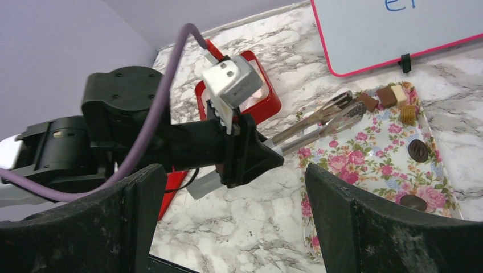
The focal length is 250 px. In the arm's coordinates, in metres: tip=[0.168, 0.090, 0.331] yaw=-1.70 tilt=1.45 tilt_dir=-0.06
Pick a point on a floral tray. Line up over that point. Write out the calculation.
Floral tray: pixel (363, 153)
Going straight down, the gripper lands at: (340, 243)
Error right in the picture: about 0.067 m
Error up in the picture: about 0.138 m
Picture right, in the arm's axes = (cos(yaw), sin(yaw)) = (cos(-1.70), sin(-1.70)) = (-0.129, -0.992)
Picture up, in the arm's axes = (-sin(yaw), cos(yaw)) = (0.992, -0.129)
Move = error right * picture right + error up * picture up = 0.067 * (-0.129, -0.992) + 0.138 * (0.992, -0.129) = (0.128, -0.084) m
New position = tip + move = (0.168, 0.090) + (0.128, -0.084) = (0.296, 0.006) m
Length of the move = sqrt(0.128^2 + (-0.084)^2) = 0.153 m
Lined up to begin with (within 0.02 m)? 0.153 >= 0.02, so no
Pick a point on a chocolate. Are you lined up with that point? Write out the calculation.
Chocolate: pixel (384, 93)
Going straight down, the gripper lands at: (340, 243)
Error right in the picture: about 0.130 m
Error up in the picture: about 0.236 m
Picture right, in the arm's axes = (cos(yaw), sin(yaw)) = (cos(-1.70), sin(-1.70)) = (-0.129, -0.992)
Picture up, in the arm's axes = (-sin(yaw), cos(yaw)) = (0.992, -0.129)
Move = error right * picture right + error up * picture up = 0.130 * (-0.129, -0.992) + 0.236 * (0.992, -0.129) = (0.217, -0.159) m
New position = tip + move = (0.168, 0.090) + (0.217, -0.159) = (0.385, -0.069) m
Length of the move = sqrt(0.217^2 + (-0.159)^2) = 0.269 m
Lined up (within 0.02 m)? 0.269 >= 0.02, so no
